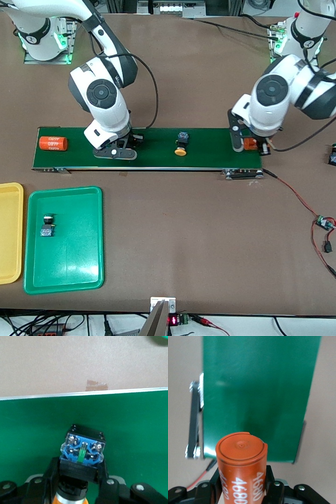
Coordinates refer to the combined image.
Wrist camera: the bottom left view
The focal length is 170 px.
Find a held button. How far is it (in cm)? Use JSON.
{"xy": [81, 452], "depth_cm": 14.2}
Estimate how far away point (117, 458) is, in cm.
17.3
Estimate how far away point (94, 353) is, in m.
0.224
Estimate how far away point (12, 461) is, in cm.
17.5
